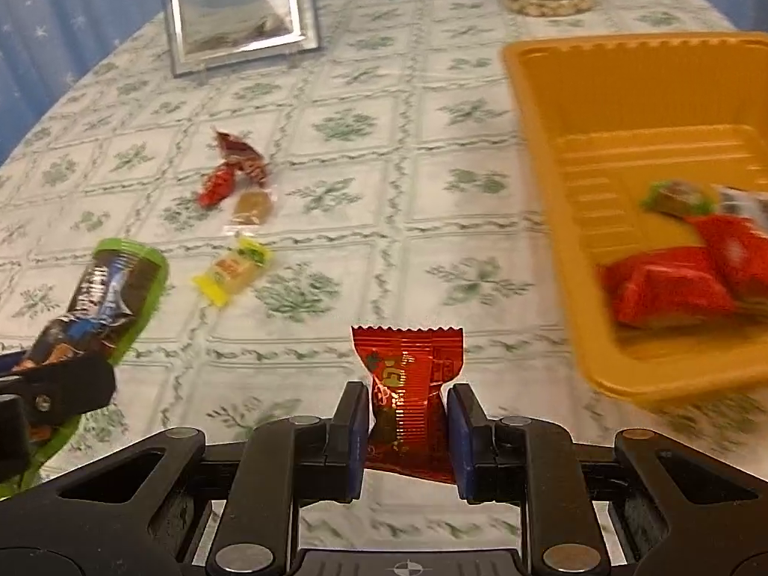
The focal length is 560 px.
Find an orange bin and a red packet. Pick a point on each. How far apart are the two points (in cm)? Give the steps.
Orange bin: pixel (618, 115), depth: about 35.4 cm
Red packet: pixel (410, 364), depth: about 14.2 cm
Gap in the image plane: about 19.1 cm
Depth gap = 35.4 - 14.2 = 21.2 cm
Straight-line distance = sqrt(gap in the image plane^2 + depth gap^2) = sqrt(19.1^2 + 21.2^2) = 28.5 cm
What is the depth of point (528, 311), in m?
0.26
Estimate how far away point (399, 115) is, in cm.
42.1
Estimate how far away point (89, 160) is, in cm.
47.0
